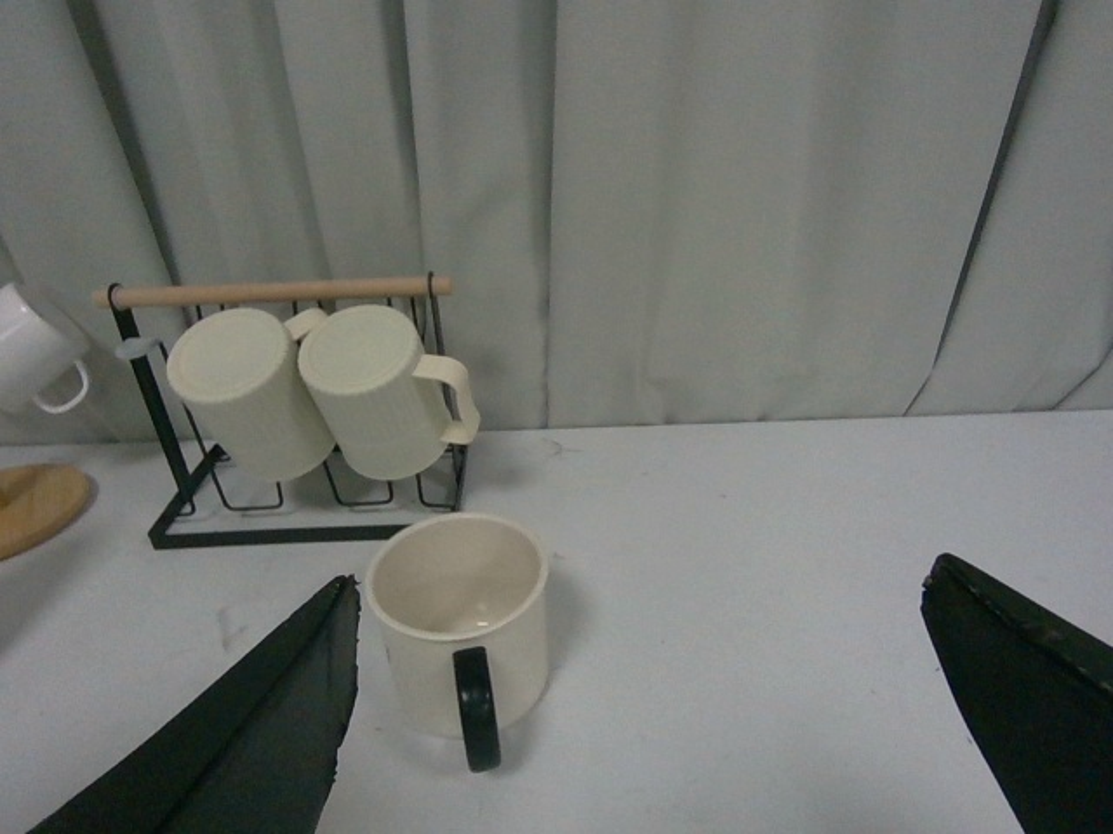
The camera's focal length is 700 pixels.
Let me know whether the cup located at (x=461, y=615) exceeds 10 cm in width.
nope
how far away is the cup located at (x=461, y=615) from the camera in this shot
Answer in a sentence.
The cup located at (x=461, y=615) sits about 44.1 cm away.
